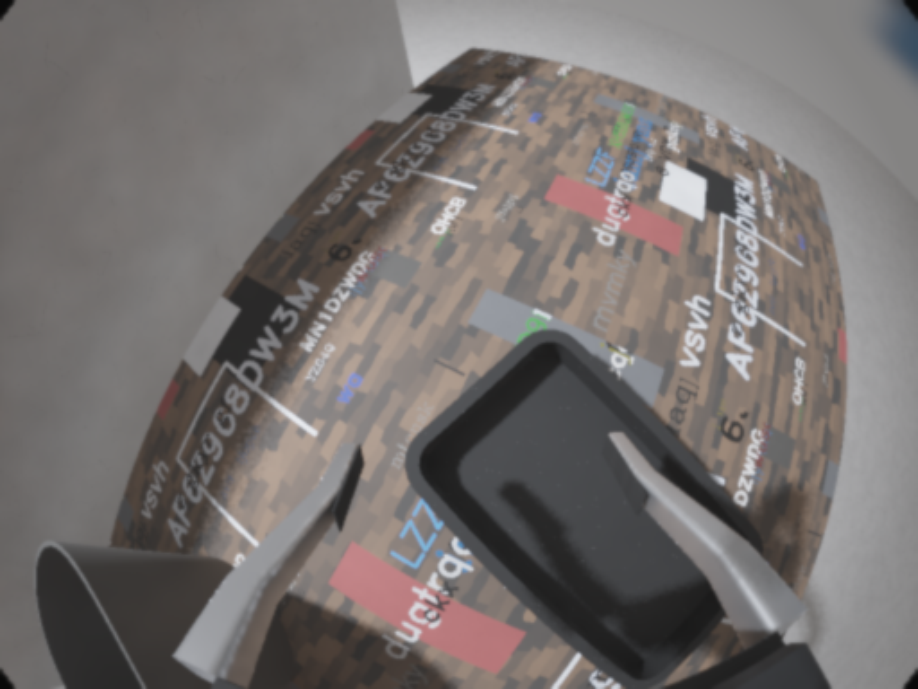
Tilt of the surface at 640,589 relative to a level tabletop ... 0 degrees
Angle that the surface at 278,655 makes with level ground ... 81 degrees
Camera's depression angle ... 68 degrees
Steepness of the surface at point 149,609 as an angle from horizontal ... 86 degrees
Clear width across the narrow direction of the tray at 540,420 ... 11 centimeters
